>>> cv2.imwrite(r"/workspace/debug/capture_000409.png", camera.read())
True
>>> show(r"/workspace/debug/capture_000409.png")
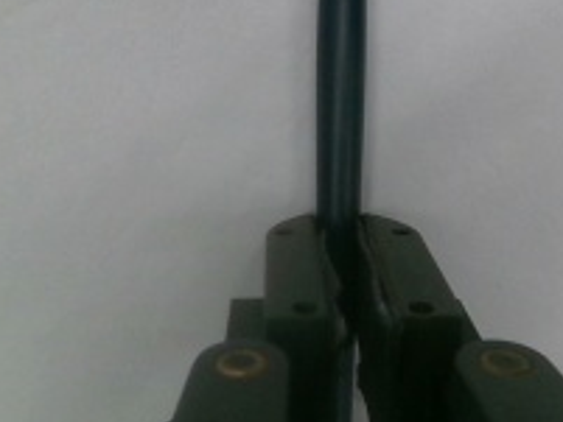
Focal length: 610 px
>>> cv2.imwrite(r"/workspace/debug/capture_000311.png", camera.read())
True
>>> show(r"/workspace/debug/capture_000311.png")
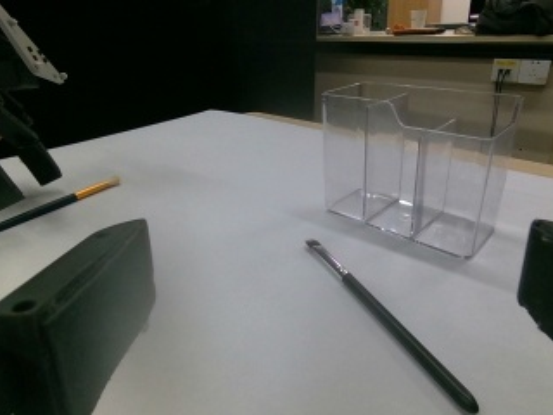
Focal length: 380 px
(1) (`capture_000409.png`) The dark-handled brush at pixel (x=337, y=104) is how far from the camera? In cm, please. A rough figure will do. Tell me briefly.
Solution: Its depth is about 9 cm.
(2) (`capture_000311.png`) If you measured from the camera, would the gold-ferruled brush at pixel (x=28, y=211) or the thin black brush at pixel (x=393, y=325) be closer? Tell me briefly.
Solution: The thin black brush is closer to the camera.
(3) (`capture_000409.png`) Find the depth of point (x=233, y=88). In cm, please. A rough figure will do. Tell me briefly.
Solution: Estimated at 11 cm.
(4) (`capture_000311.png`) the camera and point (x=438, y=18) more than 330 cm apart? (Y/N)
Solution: N
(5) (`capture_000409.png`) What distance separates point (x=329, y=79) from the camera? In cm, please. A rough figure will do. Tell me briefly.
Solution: Depth: 10 cm.
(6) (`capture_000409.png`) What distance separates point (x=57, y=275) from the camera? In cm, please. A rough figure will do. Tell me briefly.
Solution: Its depth is about 11 cm.
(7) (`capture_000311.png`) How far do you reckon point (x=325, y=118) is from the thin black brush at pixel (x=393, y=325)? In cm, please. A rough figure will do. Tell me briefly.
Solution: That's roughly 16 cm.
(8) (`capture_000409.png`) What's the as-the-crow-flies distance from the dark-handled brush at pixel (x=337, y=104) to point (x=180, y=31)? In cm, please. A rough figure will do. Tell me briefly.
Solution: Estimated: 3 cm.
